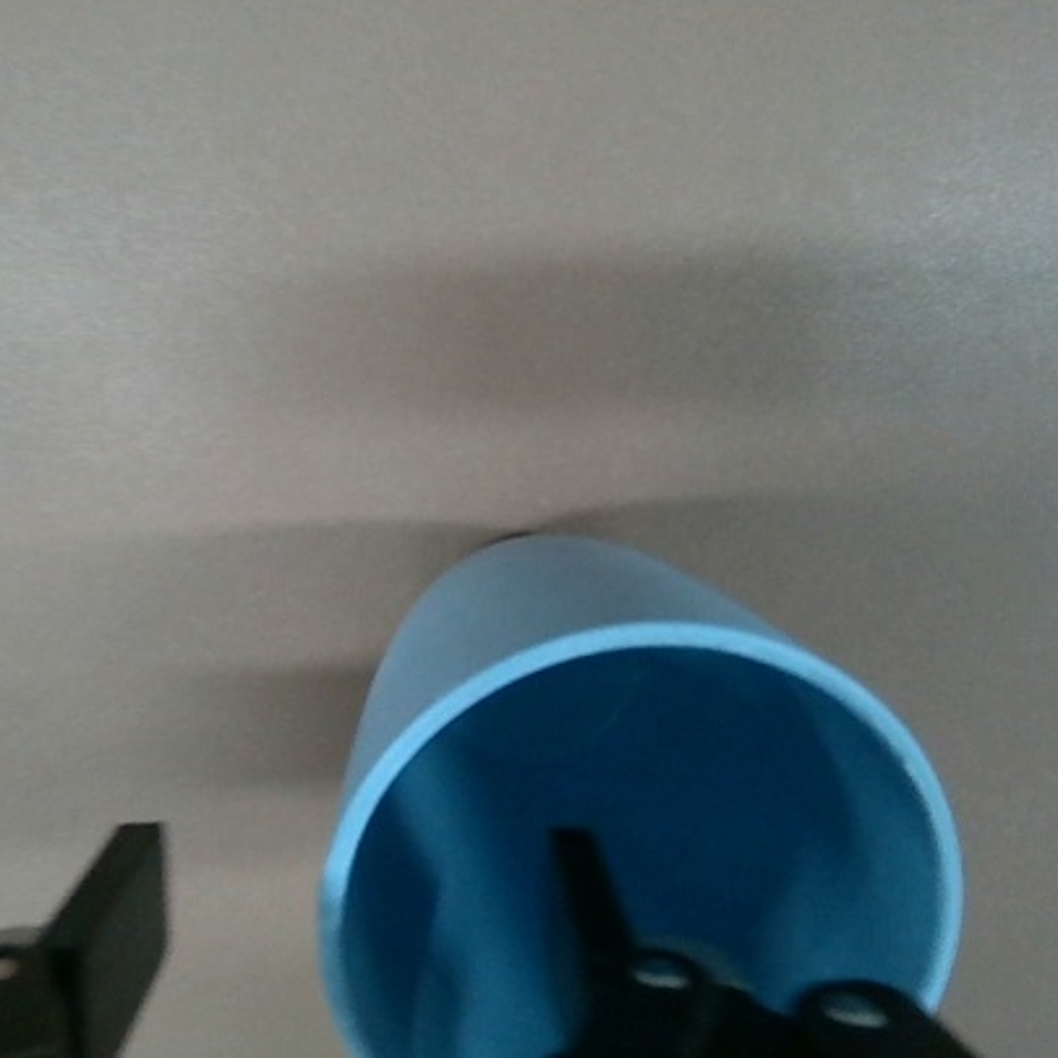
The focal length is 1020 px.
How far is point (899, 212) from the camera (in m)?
0.199
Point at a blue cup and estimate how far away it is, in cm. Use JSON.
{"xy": [829, 852], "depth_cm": 15.0}
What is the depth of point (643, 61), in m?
0.192
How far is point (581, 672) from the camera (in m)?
0.214
